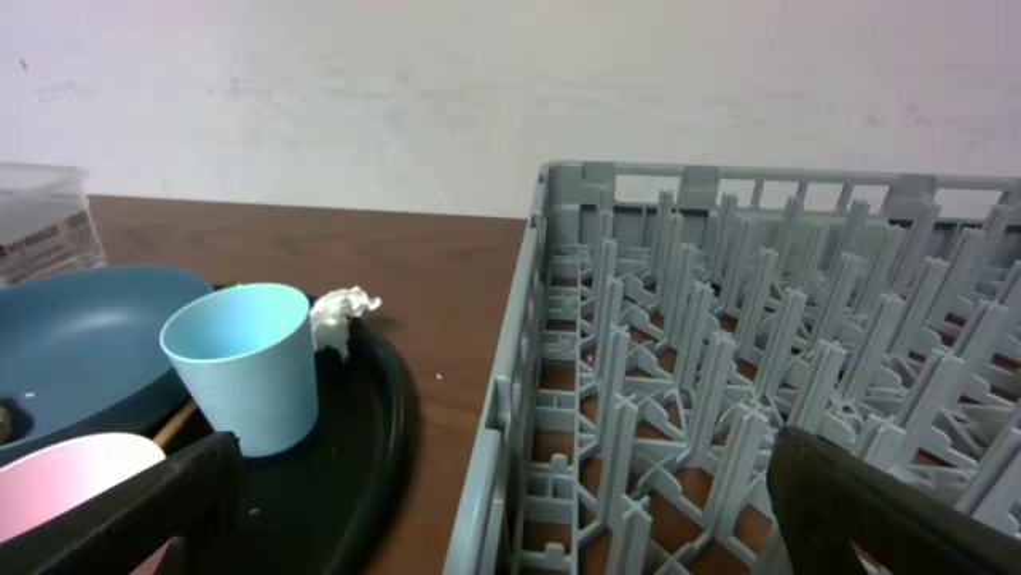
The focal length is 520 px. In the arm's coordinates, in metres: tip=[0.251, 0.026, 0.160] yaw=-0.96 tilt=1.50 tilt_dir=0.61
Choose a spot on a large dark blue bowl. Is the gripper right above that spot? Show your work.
Large dark blue bowl: pixel (90, 382)
Where the gripper would land: below the image
Offset right in the image ~ -0.300 m
Offset up in the image ~ 0.218 m
Image right, in the arm's axes = (cos(yaw), sin(yaw)) = (cos(-0.96), sin(-0.96)) = (0.574, -0.819)
Image up, in the arm's axes = (-sin(yaw), cos(yaw)) = (0.819, 0.574)
Move = offset right * image right + offset up * image up = -0.300 * (0.574, -0.819) + 0.218 * (0.819, 0.574) = (0.006, 0.371) m
New position = tip + move = (0.251, 0.026) + (0.006, 0.371) = (0.257, 0.397) m
Distance to move = sqrt(0.006**2 + 0.371**2) = 0.371 m
Lined up (within 0.02 m)? 0.371 >= 0.02, so no
